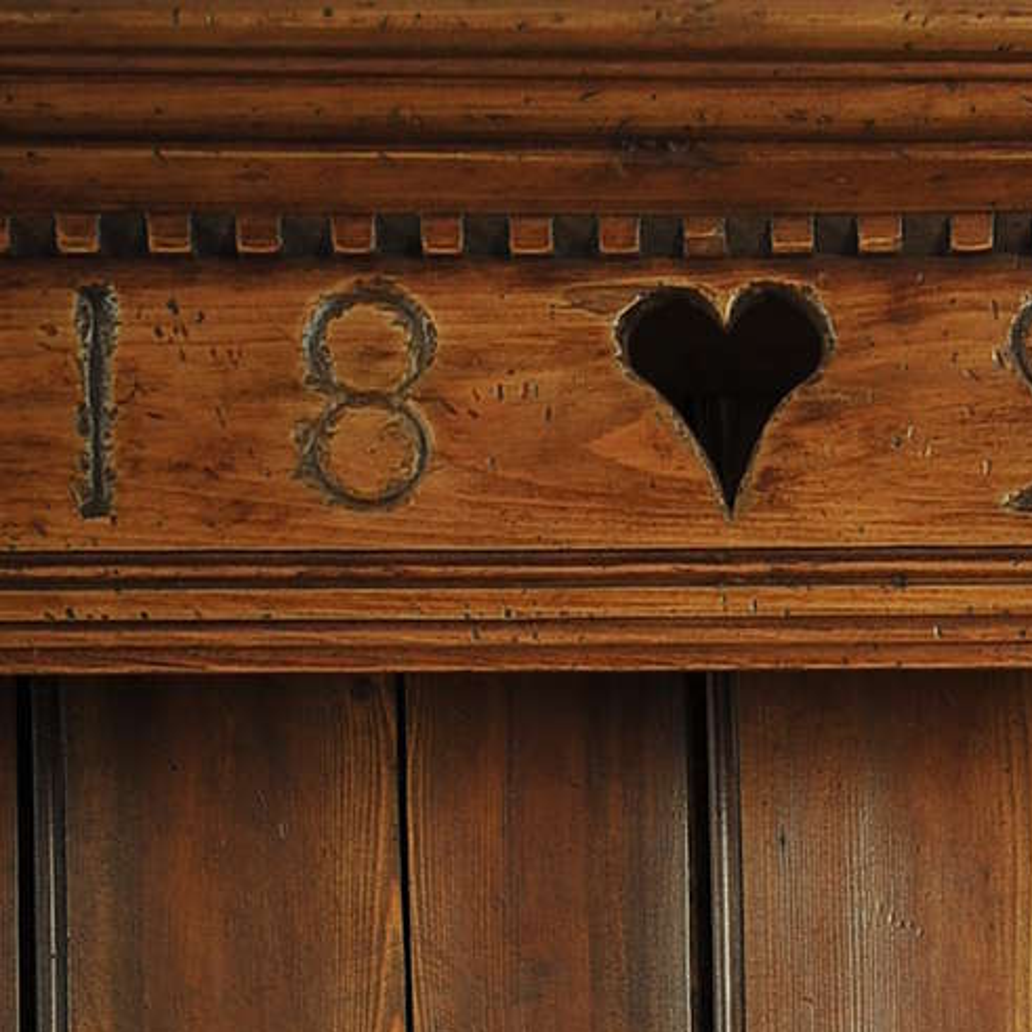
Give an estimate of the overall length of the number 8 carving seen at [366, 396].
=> Roughly 7.2 centimeters
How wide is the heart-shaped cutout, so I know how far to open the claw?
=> Roughly 7.4 centimeters
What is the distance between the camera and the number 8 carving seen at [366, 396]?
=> Roughly 98.8 centimeters
